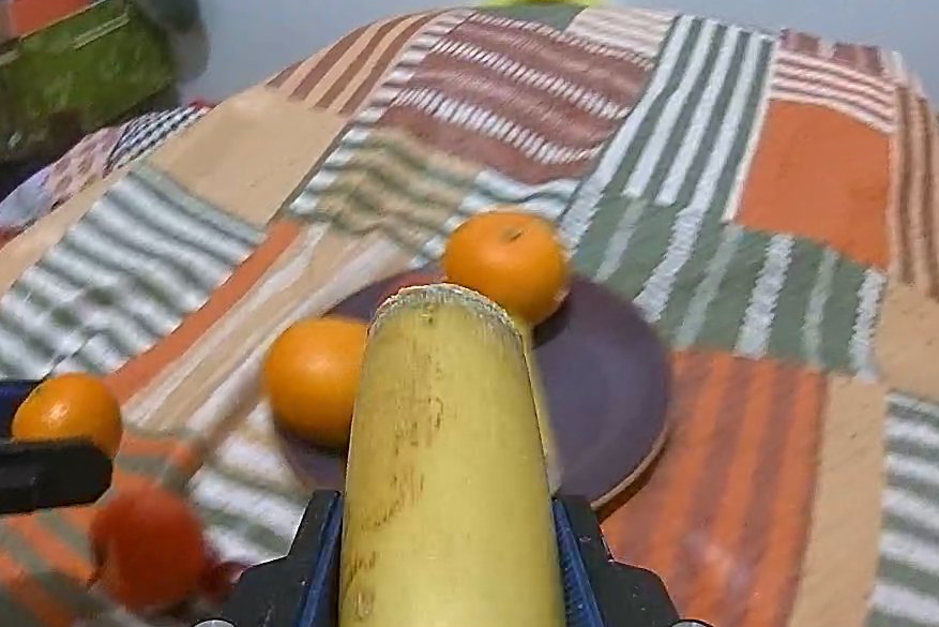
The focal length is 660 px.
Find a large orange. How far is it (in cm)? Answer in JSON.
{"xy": [513, 258], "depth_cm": 32.2}
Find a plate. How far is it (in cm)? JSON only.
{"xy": [602, 360], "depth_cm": 32.0}
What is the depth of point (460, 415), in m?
0.110
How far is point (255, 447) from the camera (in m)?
0.304
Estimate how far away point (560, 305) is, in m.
0.357
